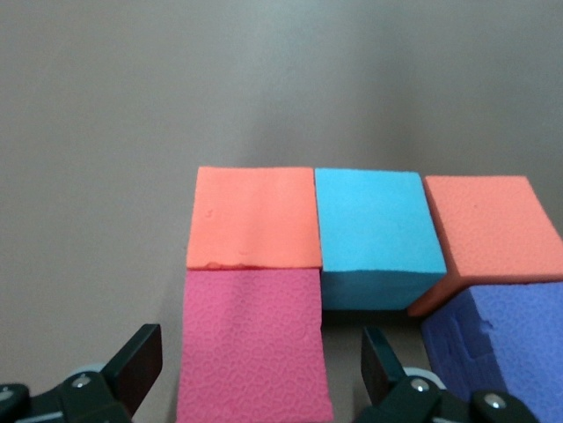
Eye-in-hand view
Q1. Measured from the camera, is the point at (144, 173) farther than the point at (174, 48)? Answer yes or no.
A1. no

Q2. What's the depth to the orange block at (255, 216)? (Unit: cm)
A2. 17 cm

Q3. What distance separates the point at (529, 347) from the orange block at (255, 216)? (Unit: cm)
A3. 13 cm

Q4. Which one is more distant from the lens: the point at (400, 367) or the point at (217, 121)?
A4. the point at (217, 121)

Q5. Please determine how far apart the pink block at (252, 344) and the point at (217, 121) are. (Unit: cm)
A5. 20 cm

